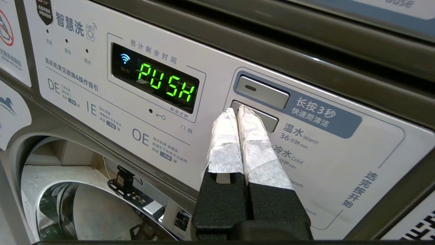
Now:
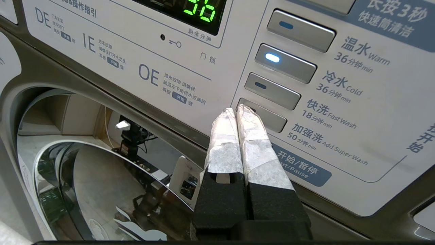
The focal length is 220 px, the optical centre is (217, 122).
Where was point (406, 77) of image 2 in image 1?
[331, 153]
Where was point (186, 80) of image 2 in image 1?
[171, 144]
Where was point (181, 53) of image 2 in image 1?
[166, 123]
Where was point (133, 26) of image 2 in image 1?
[127, 100]
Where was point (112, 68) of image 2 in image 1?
[110, 129]
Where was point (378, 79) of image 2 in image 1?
[312, 153]
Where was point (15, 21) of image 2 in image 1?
[29, 85]
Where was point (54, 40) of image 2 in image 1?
[61, 103]
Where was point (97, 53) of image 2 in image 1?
[98, 116]
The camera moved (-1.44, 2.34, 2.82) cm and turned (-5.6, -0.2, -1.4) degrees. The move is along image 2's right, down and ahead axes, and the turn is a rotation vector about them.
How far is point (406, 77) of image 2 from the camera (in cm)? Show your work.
Match in image 1: (331, 153)
Lens distortion: too large to triangulate
Depth ≈ 8.2 cm
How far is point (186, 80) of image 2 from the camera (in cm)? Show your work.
Match in image 1: (171, 144)
Lens distortion: small
Without the rotation = (171, 144) rotated by (5.6, 0.2, 1.4) degrees = (172, 121)
Parallax in y = 121 - 80 = 41 px
Pixels from centre = 121 - 122 = -1 px
Depth = (focal length * move down - pixels from centre * move ahead) / parallax = (220 * 2.34 - (-1) * 2.82) / 41 = (514.8 - (-2.82)) / 41 = 517.62 / 41 = 12.6 cm
